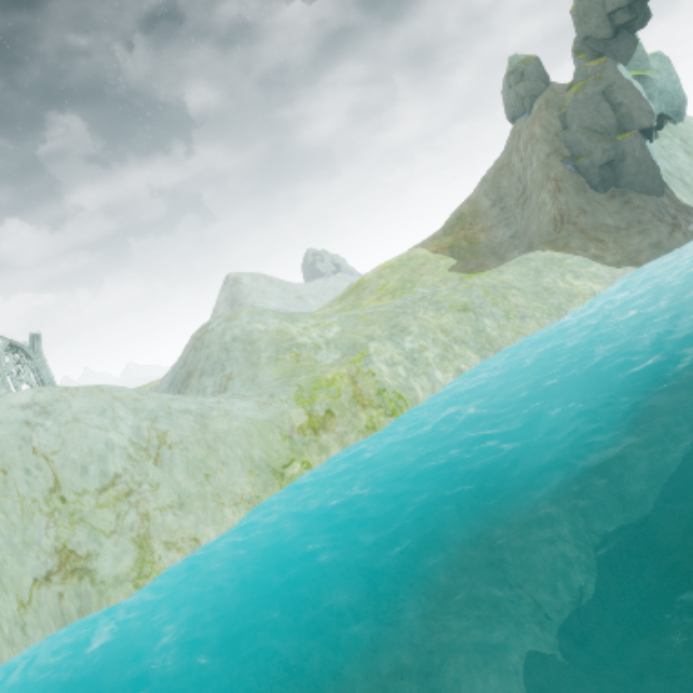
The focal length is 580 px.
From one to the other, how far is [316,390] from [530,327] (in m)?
12.4

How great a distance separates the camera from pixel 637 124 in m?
39.0

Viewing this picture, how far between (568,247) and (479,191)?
1519 cm

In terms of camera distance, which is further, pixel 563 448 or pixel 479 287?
pixel 479 287

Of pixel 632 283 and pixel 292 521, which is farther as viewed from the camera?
pixel 632 283

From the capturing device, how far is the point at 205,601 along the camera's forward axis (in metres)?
21.7

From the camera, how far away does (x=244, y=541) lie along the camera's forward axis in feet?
77.5

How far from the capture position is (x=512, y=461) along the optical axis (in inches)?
992

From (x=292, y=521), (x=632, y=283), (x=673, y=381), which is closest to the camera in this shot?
(x=292, y=521)

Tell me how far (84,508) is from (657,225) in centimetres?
3652

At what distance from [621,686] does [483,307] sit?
19.0 meters

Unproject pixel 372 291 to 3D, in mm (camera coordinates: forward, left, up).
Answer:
(46307, -2246, 4648)

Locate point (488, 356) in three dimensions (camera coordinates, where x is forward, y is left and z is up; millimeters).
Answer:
(31113, -7739, -384)

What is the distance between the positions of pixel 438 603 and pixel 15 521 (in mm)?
15640

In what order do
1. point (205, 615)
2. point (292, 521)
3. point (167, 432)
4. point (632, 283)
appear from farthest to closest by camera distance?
point (632, 283)
point (167, 432)
point (292, 521)
point (205, 615)

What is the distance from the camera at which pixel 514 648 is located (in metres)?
19.2

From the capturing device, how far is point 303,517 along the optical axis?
24351 millimetres

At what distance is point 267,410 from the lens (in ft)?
93.8

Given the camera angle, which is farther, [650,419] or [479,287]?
[479,287]

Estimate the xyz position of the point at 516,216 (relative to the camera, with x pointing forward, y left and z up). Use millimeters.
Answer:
(46253, -14191, 10873)

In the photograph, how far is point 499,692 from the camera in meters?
18.1

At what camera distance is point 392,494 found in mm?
25092

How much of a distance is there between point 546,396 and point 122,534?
62.2ft
